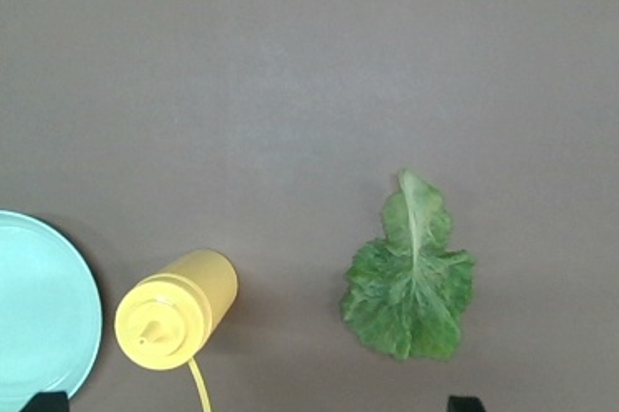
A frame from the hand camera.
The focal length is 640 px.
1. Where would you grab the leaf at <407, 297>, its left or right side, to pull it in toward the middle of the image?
Left.
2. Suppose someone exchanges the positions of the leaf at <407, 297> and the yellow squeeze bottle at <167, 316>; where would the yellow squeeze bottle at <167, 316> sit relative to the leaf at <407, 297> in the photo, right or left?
Right.
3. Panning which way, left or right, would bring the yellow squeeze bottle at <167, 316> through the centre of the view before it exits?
Left.
